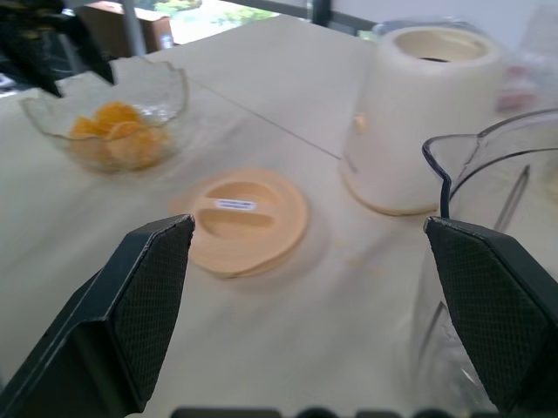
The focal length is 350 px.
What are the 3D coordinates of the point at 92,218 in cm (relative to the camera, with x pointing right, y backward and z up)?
(-18.4, -34.4, -0.9)

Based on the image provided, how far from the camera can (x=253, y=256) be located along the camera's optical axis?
0.981 ft

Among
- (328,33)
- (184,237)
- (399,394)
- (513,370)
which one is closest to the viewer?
(513,370)

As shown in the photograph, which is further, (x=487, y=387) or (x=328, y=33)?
(x=328, y=33)

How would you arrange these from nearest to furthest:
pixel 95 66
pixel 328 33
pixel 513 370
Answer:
pixel 513 370 → pixel 95 66 → pixel 328 33

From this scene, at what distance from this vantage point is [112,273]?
66 millimetres

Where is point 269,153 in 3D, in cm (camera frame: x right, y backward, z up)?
(-0.6, -42.6, 6.9)

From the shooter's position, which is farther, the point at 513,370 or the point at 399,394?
the point at 399,394

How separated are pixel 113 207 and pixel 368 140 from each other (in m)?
0.27

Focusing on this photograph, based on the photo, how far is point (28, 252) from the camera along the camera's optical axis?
0.31 metres

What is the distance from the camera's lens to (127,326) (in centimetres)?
6.2

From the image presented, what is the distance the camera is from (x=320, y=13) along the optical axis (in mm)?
1002

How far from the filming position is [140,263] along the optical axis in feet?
0.22

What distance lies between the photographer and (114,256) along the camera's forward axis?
7.1cm

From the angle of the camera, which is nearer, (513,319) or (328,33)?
(513,319)

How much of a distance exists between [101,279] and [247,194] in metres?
0.30

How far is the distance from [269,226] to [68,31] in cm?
26.1

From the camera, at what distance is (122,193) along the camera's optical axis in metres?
0.37

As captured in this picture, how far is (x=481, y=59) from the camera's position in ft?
0.87

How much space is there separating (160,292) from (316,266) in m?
0.23

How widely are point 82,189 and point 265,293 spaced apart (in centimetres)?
24.4

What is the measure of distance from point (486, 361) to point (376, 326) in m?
0.20

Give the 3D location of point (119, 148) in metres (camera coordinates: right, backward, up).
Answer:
(-0.168, -0.367, 0.066)
